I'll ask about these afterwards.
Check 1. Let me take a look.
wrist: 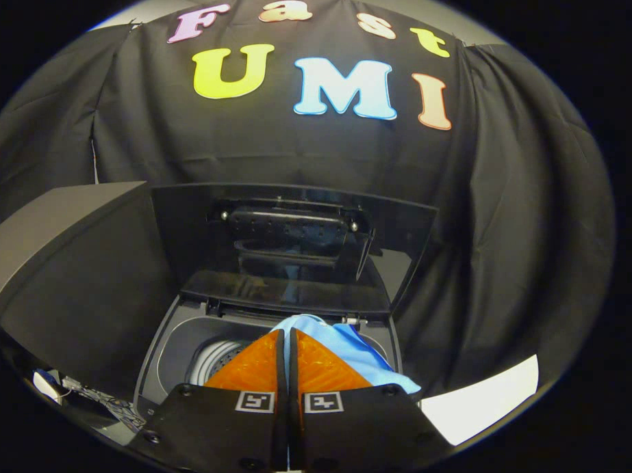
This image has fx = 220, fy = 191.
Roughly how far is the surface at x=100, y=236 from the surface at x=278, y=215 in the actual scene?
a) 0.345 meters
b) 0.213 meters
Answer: b
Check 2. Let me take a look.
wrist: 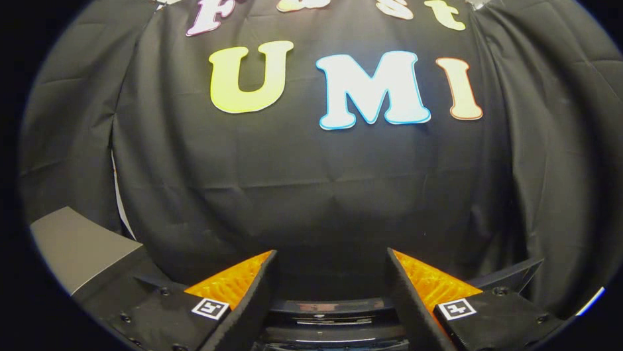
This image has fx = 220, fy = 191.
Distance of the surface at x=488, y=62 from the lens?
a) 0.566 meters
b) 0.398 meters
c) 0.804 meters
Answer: a
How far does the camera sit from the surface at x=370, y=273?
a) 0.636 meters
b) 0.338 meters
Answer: a
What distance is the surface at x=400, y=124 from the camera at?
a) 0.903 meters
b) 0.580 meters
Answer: b
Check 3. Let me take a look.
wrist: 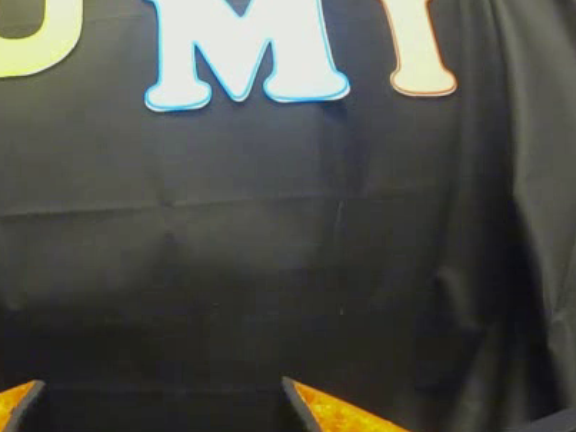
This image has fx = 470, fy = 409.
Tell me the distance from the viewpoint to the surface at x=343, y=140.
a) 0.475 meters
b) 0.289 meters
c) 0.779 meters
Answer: c
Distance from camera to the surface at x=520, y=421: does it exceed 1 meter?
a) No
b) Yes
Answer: a
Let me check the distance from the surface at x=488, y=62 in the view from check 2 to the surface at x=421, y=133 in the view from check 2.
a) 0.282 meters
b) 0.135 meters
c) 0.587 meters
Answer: c
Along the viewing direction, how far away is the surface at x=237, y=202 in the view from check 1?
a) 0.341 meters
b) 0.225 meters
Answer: b
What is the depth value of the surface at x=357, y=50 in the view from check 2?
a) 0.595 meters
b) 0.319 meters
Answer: a
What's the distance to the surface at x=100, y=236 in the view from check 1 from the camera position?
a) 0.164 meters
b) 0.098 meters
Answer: a
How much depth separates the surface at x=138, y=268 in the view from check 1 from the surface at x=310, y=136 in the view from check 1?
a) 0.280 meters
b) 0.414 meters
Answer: b
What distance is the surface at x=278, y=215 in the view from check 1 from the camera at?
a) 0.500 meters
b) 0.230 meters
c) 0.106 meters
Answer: b
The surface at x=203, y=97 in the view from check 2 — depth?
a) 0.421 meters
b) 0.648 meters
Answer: b
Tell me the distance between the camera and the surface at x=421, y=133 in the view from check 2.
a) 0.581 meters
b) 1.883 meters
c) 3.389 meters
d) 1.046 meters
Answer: a
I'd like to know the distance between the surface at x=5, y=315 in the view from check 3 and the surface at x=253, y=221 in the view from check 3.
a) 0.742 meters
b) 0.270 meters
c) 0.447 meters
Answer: c
